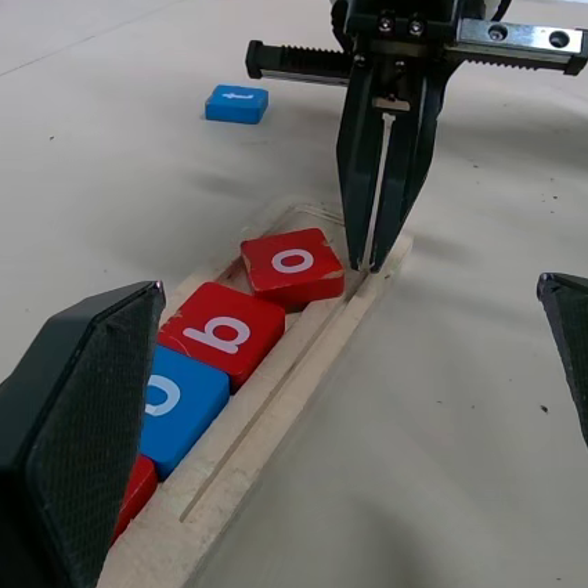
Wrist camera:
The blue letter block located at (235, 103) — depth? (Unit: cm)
around 30 cm
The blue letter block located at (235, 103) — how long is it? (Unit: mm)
around 32 mm
